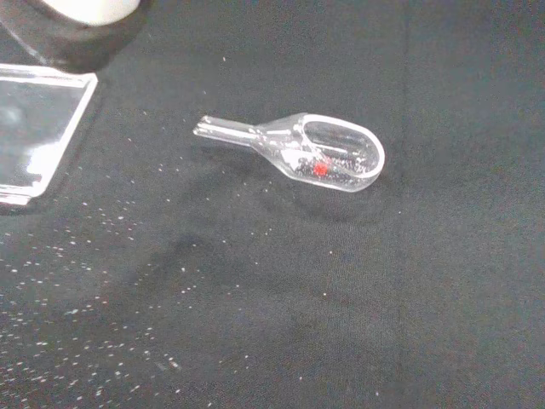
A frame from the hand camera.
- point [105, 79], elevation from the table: 0.0 inches
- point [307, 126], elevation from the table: 0.7 inches
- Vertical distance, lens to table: 9.1 inches
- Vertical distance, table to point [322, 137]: 0.6 inches
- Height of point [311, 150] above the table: 0.8 inches
